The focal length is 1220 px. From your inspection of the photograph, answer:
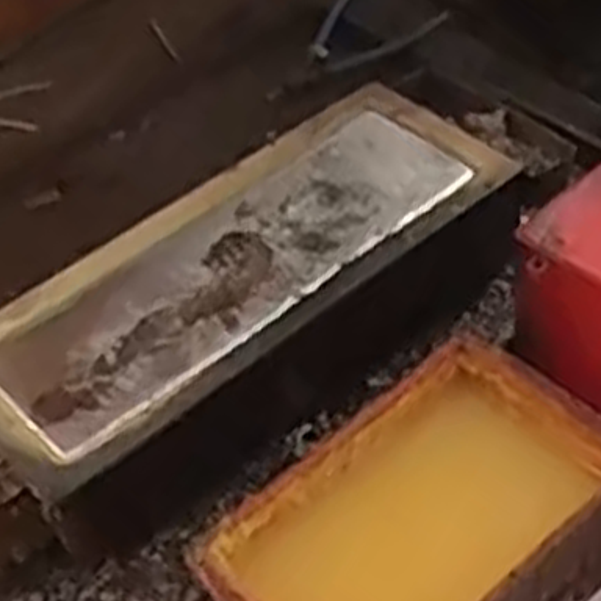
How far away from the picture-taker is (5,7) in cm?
112.1

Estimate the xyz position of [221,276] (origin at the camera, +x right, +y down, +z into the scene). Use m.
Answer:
(-0.045, -0.014, 0.709)

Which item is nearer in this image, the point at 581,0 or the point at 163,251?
the point at 163,251

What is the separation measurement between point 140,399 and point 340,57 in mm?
417

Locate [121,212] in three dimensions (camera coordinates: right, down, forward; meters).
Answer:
(-0.128, -0.064, 0.897)

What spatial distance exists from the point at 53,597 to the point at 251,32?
56.1 centimetres

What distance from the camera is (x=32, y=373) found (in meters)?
0.683

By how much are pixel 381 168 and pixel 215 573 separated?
0.949ft

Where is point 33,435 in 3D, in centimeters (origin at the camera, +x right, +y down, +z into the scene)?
(-13.7, 7.0, 65.0)

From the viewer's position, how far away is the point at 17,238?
893mm

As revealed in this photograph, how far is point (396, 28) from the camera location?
994mm

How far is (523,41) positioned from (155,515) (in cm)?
53.8

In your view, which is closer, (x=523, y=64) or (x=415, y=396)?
(x=415, y=396)

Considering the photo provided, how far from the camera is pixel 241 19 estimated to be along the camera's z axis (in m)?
1.096

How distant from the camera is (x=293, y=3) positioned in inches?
43.09

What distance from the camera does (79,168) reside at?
0.948 meters

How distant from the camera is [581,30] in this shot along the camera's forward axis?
3.211 ft

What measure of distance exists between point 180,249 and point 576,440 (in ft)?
0.858

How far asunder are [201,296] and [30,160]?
1.070ft

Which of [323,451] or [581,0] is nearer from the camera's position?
[323,451]

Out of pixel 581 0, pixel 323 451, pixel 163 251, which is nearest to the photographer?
pixel 323 451

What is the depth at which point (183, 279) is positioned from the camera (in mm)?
714

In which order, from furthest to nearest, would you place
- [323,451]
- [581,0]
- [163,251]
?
[581,0], [163,251], [323,451]
